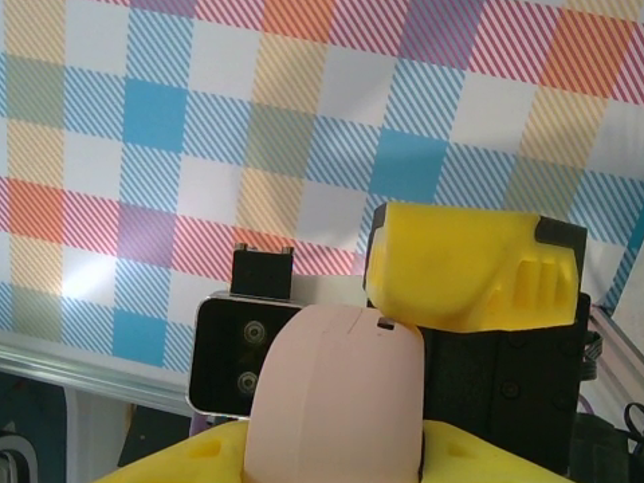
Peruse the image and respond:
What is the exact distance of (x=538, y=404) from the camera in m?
0.162

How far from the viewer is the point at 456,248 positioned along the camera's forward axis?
0.104 metres

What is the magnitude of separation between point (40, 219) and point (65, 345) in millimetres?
214

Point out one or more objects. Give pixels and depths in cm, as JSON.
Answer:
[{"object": "case", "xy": [334, 442], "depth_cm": 7.6}]

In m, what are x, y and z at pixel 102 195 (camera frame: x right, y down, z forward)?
(-0.320, -0.067, 0.769)

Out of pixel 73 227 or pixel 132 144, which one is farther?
pixel 73 227

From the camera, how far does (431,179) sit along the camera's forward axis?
695 mm

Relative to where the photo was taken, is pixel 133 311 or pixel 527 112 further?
pixel 133 311

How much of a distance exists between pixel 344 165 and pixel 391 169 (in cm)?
6.2

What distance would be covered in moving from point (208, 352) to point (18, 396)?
3584 millimetres

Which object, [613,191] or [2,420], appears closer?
[613,191]

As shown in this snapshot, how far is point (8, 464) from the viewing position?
9.843ft

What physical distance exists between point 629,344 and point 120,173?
70.0 cm

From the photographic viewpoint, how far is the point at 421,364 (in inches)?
3.49

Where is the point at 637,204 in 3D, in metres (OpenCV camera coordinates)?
(0.404, -0.047, 0.670)

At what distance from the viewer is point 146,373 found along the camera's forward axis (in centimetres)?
85.1

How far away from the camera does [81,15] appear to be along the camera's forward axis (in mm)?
696

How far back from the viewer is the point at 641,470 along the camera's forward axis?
0.417m
